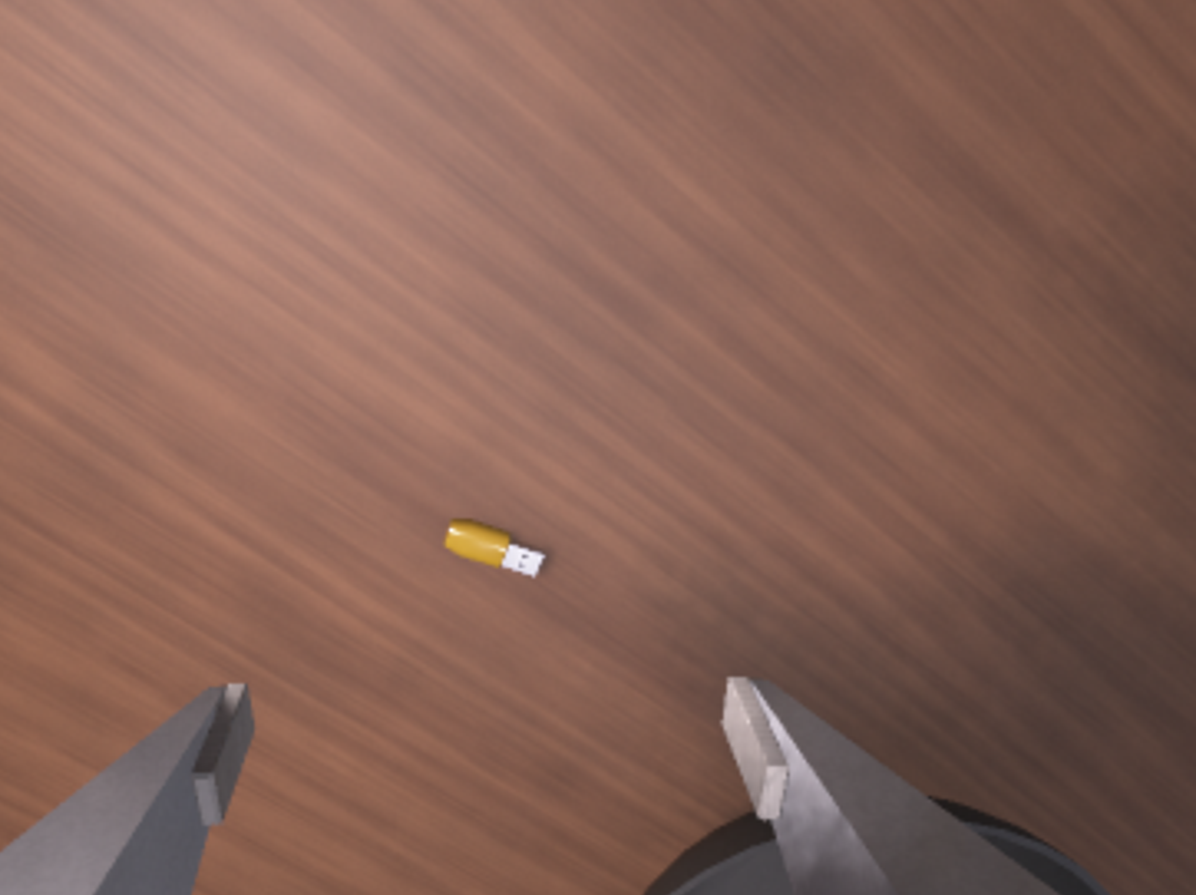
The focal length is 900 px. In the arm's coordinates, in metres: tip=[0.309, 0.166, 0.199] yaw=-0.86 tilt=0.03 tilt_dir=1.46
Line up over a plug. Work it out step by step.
Plug: at (490, 546)
Where the gripper would land: (494, 363)
Offset right in the picture ≈ -0.002 m
Offset up in the picture ≈ -0.056 m
Picture right, in the arm's axes = (cos(yaw), sin(yaw)) = (cos(-0.86), sin(-0.86)) = (0.652, -0.758)
Picture up, in the arm's axes = (-sin(yaw), cos(yaw)) = (0.758, 0.652)
Move = offset right * picture right + offset up * picture up = -0.002 * (0.652, -0.758) + (-0.056) * (0.758, 0.652) = (-0.044, -0.035) m
Goal = tip + move = (0.309, 0.166) + (-0.044, -0.035) = (0.265, 0.131) m
Distance to move = sqrt((-0.044)^2 + (-0.035)^2) = 0.056 m
Lined up already (within 0.02 m)? 0.056 >= 0.02, so no
